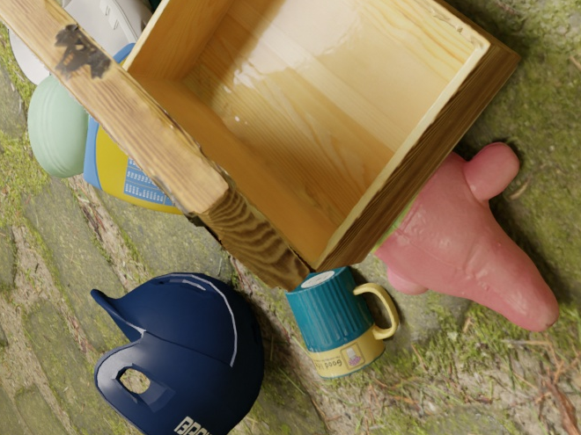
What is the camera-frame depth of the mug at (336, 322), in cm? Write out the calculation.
Opposite edges: (328, 271), (365, 367)
Actual span across the view ≈ 11.7 cm
Apparent span = √((365 - 328)² + (367 - 271)²) = 103 px
Focal length ≈ 810 px
Distance from the camera = focal length × actual span / apparent span = 810 × 11.7 / 103 = 92.0 cm
